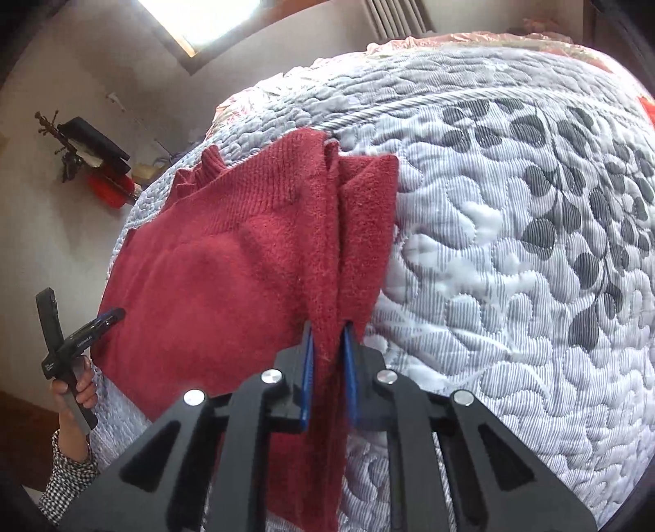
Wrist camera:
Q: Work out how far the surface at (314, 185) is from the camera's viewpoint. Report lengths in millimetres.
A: 152 millimetres.
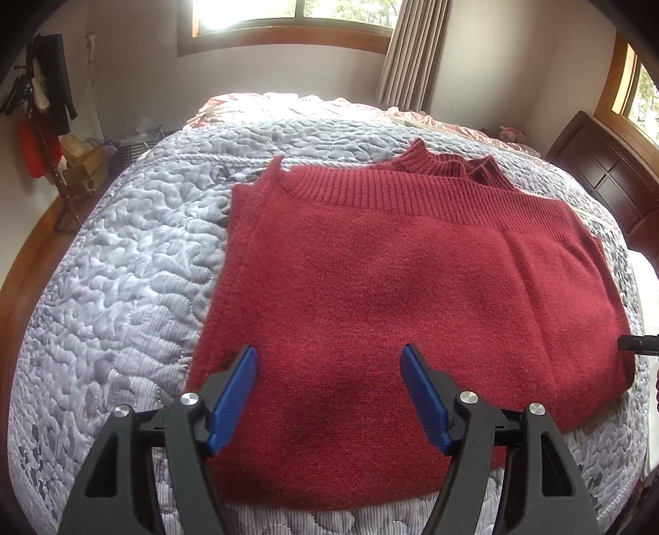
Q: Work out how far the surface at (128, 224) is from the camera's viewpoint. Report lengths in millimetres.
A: 206 millimetres.
